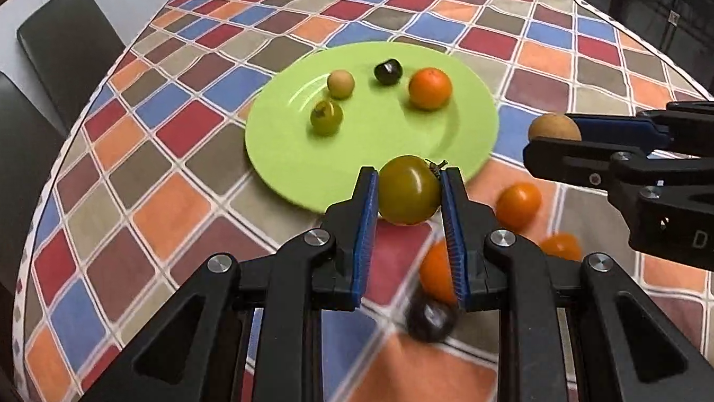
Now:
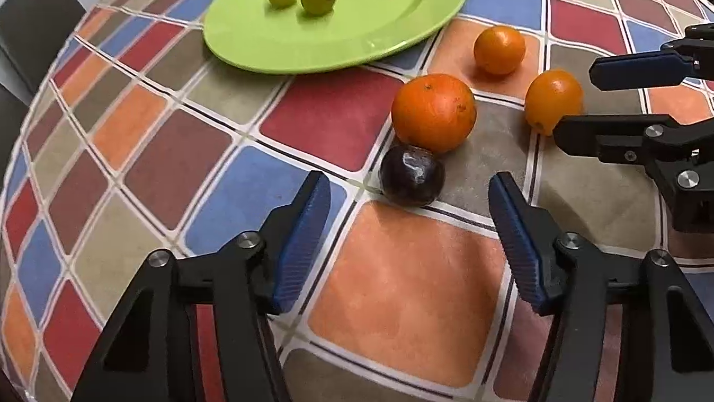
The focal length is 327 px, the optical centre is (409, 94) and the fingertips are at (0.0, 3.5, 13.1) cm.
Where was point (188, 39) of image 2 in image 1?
[227, 134]
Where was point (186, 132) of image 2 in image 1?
[231, 243]
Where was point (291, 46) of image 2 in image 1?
[329, 181]
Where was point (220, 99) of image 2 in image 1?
[263, 215]
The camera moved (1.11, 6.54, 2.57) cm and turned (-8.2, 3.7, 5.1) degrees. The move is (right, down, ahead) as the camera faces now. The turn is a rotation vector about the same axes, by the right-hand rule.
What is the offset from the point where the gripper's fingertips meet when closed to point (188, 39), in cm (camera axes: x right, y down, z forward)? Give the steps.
Same point in image 1: (227, 134)
Lens distortion: too large to triangulate
Estimated depth ≈ 24.3 cm
Right of the camera ≈ -20.0 cm
Down from the camera ≈ -5.0 cm
Offset = (right, down, depth) - fingertips = (-20.0, -5.0, 24.3) - (0.0, 3.5, 13.1) = (-20.0, -8.5, 11.2) cm
Between the fingers? no
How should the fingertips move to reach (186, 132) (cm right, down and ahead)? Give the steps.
Same point in image 1: (231, 243)
Lens distortion: too large to triangulate
Estimated depth ≈ 17.1 cm
Right of the camera ≈ -14.2 cm
Down from the camera ≈ 2.4 cm
Offset = (right, down, depth) - fingertips = (-14.2, 2.4, 17.1) - (0.0, 3.5, 13.1) = (-14.2, -1.1, 4.0) cm
Between the fingers? no
